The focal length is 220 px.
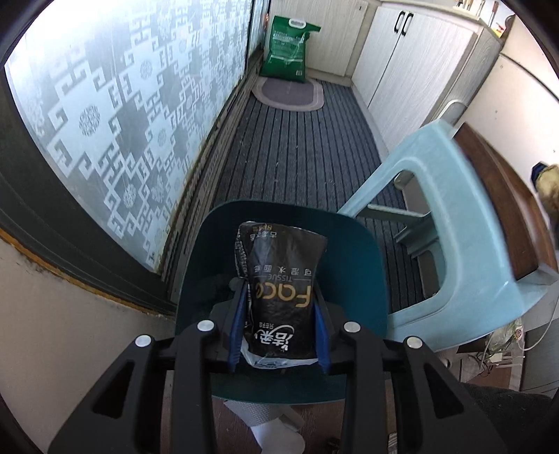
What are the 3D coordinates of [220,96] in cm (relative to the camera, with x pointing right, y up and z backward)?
(-16.7, 39.8, -53.2)

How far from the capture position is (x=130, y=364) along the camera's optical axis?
0.051 meters

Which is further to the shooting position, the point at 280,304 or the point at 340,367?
the point at 280,304

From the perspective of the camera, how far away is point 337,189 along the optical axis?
2.197ft

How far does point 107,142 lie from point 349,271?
35.5 cm

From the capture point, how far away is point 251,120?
2.582 feet

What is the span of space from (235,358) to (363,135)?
1.020m

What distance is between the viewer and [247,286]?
0.110m

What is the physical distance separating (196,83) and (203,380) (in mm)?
459

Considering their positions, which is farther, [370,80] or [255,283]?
[370,80]

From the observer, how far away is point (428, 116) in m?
0.459

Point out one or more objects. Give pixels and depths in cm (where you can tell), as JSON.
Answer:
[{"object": "patterned window", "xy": [115, 115]}, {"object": "pale blue stool", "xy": [451, 196], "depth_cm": 15.9}, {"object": "dark teal bin", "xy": [349, 256], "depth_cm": 30.1}]

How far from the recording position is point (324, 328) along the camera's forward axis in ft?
0.264

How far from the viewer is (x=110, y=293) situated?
0.524ft

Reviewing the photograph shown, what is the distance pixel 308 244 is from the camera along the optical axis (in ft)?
0.377

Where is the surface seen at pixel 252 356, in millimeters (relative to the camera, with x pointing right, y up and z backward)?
(-12, -60, -90)

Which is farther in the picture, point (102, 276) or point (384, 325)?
point (384, 325)

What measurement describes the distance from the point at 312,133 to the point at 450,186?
0.727 metres
